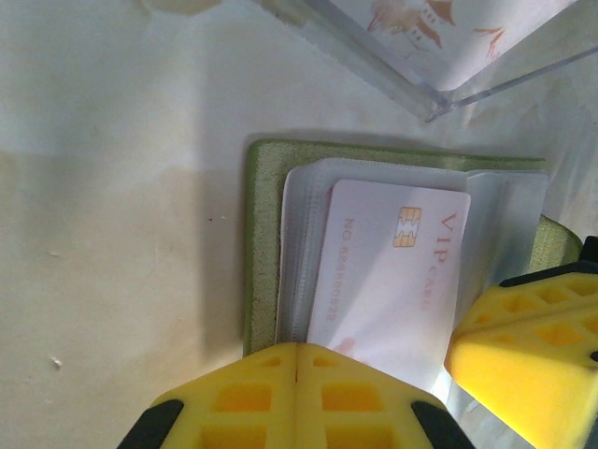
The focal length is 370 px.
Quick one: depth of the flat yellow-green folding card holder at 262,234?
8.6 centimetres

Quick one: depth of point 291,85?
8.5 centimetres

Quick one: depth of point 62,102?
6.0 centimetres

